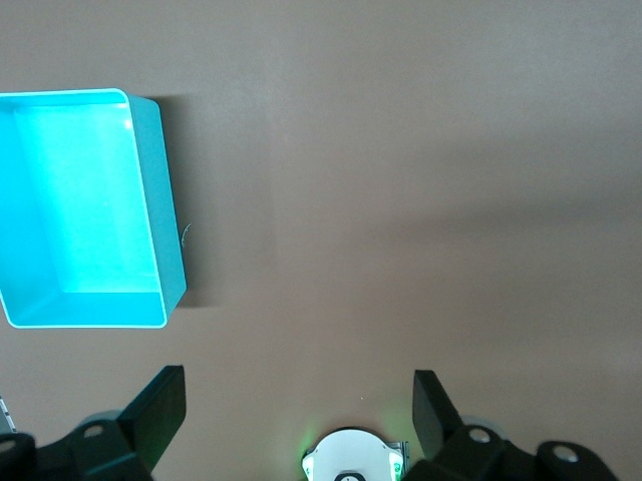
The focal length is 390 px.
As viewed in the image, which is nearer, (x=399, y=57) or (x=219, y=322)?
(x=399, y=57)

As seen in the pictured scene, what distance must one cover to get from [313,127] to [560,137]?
1.155ft

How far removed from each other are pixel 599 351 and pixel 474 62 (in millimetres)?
516

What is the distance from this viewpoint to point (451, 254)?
60.9 cm

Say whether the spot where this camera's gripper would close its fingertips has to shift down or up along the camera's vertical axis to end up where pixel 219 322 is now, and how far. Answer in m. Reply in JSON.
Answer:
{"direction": "down", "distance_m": 0.070}

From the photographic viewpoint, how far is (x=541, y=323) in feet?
2.09

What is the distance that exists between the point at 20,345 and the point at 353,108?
2.344 ft

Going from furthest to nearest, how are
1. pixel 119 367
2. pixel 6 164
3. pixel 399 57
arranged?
pixel 119 367
pixel 6 164
pixel 399 57

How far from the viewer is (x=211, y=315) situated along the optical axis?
661mm

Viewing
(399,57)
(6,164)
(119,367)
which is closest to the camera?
(399,57)

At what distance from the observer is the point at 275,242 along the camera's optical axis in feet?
2.02

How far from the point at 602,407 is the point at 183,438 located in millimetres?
773

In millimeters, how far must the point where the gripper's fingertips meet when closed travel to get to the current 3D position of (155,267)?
445

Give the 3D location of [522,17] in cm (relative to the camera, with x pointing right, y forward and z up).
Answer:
(26.0, 50.5, 29.8)

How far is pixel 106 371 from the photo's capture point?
27.81 inches

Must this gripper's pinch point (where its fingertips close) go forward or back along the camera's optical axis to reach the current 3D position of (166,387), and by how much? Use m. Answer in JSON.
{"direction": "back", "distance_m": 0.031}

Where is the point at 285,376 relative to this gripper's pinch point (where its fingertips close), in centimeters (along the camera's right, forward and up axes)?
(-5.9, 52.8, -17.3)

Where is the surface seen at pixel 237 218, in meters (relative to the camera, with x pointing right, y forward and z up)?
(-0.135, 0.607, 0.040)

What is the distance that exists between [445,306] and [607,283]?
10.03 inches

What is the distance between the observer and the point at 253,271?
2.075 ft

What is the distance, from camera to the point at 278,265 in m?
0.63

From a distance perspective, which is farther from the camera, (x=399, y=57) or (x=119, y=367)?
(x=119, y=367)

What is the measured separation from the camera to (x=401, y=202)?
588mm

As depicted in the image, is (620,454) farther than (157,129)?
Yes

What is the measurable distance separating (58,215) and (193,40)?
1.159 feet

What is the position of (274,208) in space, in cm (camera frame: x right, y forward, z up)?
(-7.7, 59.9, 5.5)

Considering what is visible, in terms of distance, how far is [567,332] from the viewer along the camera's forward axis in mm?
641
